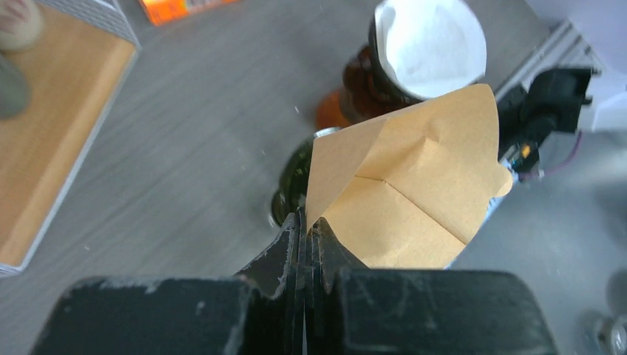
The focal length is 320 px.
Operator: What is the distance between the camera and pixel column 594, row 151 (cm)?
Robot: 60.4
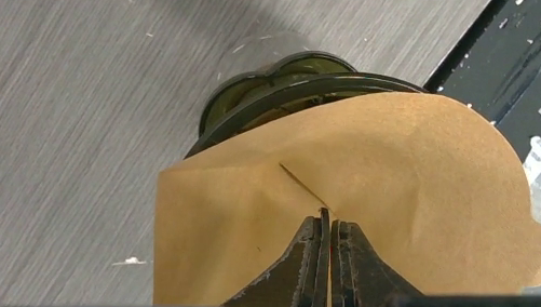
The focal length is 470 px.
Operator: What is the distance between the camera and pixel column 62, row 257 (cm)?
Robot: 36.4
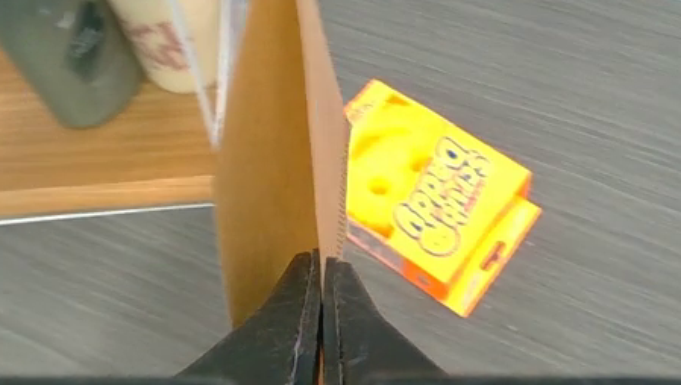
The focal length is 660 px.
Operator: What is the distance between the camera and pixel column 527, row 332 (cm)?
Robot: 44.5
